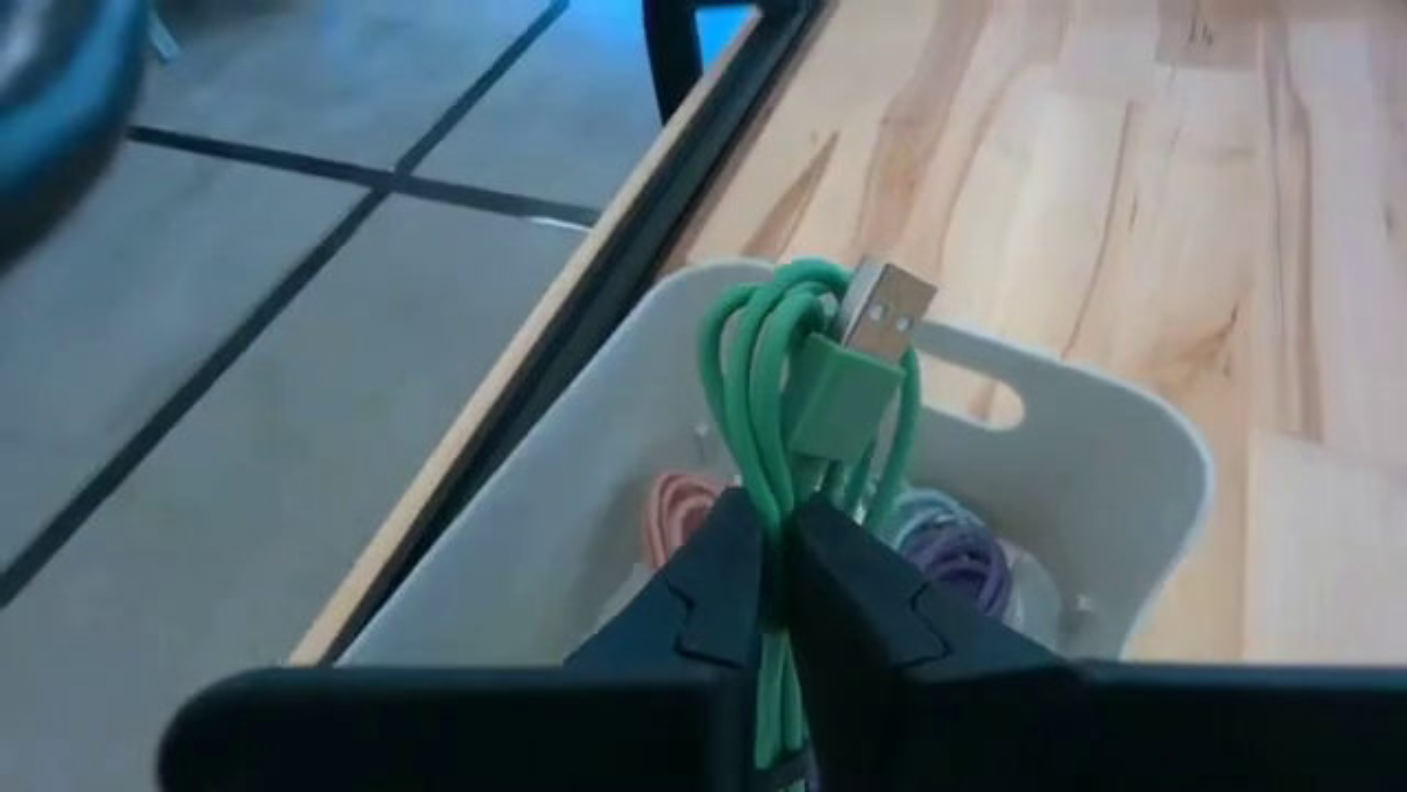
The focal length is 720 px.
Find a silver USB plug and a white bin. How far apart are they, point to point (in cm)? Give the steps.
Silver USB plug: at (887, 300), depth ≈ 9.6 cm
White bin: at (1087, 482), depth ≈ 17.9 cm
Offset in the image plane ≈ 7.9 cm
Depth offset = 17.9 - 9.6 = 8.3 cm
Total distance = √(offset in the image plane² + depth offset²) = √(7.9² + 8.3²) = 11.5 cm
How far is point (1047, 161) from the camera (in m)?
0.327
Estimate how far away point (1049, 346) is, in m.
0.268
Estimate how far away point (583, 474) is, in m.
0.198
